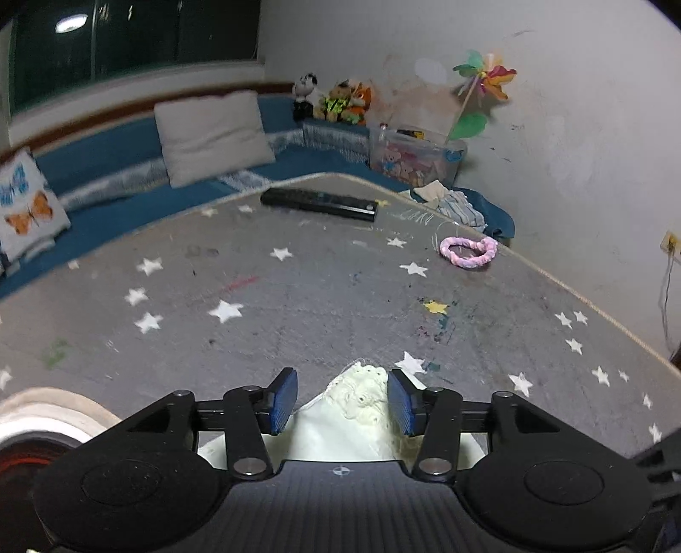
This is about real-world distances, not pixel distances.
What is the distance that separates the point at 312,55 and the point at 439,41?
3.183 ft

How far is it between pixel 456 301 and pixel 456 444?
24.8cm

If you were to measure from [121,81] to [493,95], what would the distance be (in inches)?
87.44

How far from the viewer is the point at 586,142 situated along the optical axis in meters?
0.910

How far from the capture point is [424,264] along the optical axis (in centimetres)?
34.3

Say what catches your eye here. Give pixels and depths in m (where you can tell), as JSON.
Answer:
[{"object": "pink fabric ring", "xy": [468, 252]}, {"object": "black remote", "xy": [319, 203], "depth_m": 0.411}, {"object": "toy box", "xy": [415, 160], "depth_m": 1.288}]

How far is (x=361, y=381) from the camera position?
0.546 ft

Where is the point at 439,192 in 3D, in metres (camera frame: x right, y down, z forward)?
(0.404, -0.448, 1.245)

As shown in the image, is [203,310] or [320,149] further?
[320,149]

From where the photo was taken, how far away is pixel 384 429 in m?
0.151

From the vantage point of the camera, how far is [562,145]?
3.276 ft

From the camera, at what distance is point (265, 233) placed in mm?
365

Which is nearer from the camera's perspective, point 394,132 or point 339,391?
point 339,391

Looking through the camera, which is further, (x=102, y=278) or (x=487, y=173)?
(x=487, y=173)

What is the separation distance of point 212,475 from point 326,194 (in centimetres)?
41.4

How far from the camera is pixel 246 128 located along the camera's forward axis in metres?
1.473

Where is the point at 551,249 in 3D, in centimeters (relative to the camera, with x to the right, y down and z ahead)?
(97.5, -23.0, 124.2)

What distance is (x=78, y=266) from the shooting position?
280 millimetres
